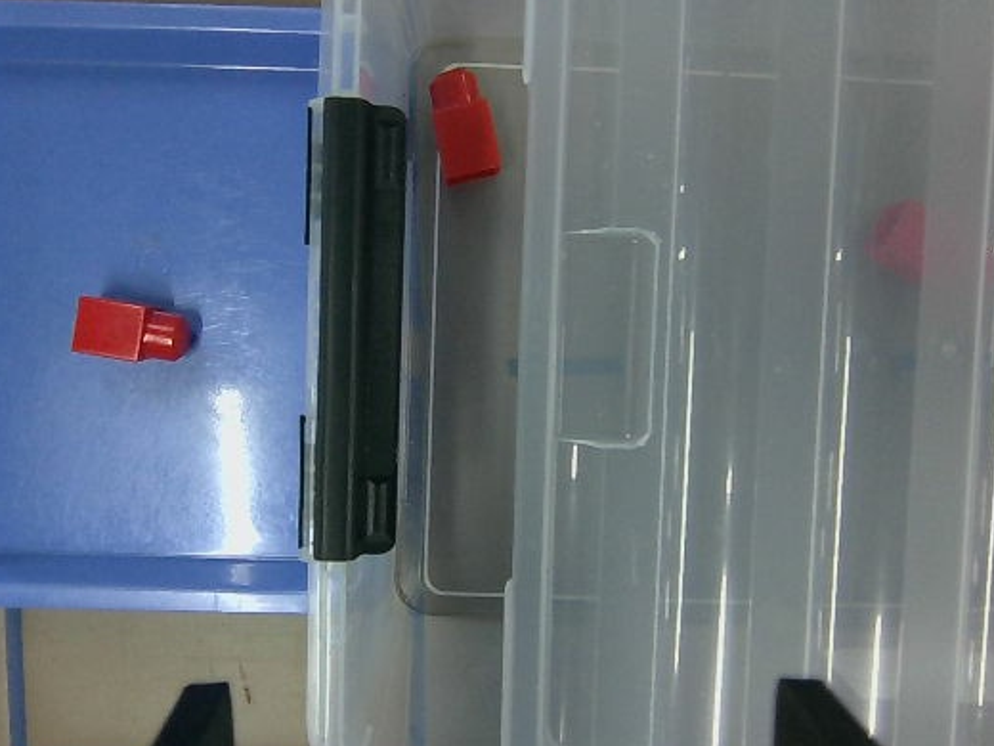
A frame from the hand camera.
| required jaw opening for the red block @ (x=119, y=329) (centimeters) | 3.1 |
